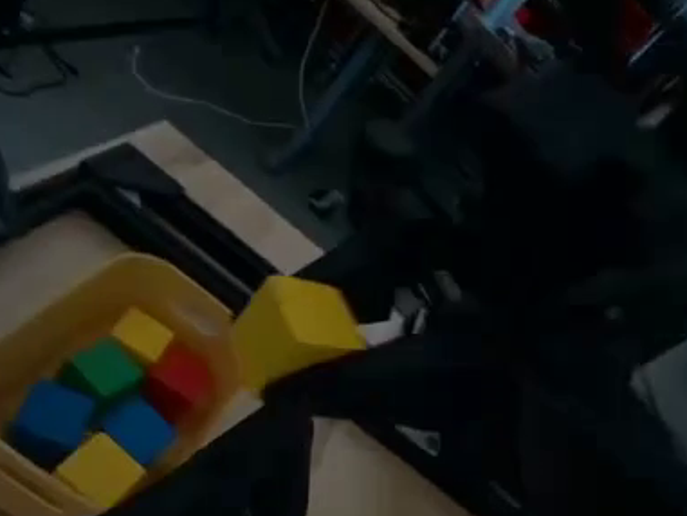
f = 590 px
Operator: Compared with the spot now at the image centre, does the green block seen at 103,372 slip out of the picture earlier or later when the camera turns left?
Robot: later
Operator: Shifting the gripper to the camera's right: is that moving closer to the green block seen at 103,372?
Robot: no
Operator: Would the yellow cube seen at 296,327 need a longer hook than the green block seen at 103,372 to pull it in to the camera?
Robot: no
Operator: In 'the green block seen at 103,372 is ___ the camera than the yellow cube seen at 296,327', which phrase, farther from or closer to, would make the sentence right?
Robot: farther from
